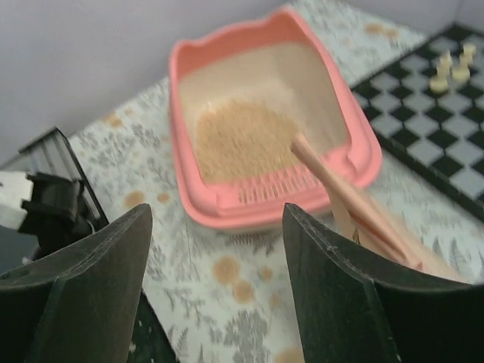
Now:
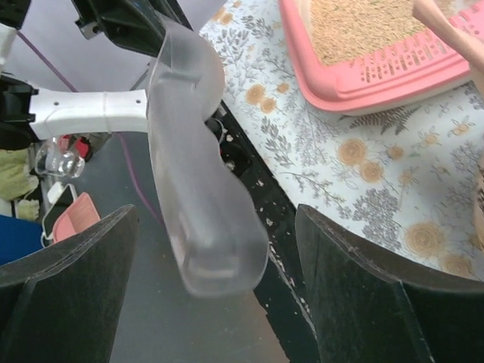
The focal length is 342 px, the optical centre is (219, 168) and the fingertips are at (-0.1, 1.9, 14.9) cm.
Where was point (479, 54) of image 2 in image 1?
[344, 190]
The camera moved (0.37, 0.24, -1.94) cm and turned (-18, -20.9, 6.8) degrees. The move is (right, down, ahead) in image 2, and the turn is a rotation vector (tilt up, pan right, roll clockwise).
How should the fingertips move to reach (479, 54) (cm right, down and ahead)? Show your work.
Same point in image 1: (344, 190)
Lens distortion: small
With the camera's turn undone = (344, 190) rotated by (18, 20.9, -6.8) degrees = (522, 42)
Shift in x = 522 - 479 = 43 px
Pixels from centre = 522 - 219 = 303 px
Depth = (focal length · move right - pixels from centre · move ahead) / shift = (342 · 0.37 - 303 · (-1.94)) / 43 = (126.54 - (-587.82)) / 43 = 714.36 / 43 = 16.6 cm
Right of the camera ≈ 12.8 cm
Down from the camera ≈ -5.6 cm
Offset = (right, down, depth) - fingertips = (12.8, -5.6, 16.6) - (-0.1, 1.9, 14.9) = (12.9, -7.5, 1.7) cm
Between the fingers? no
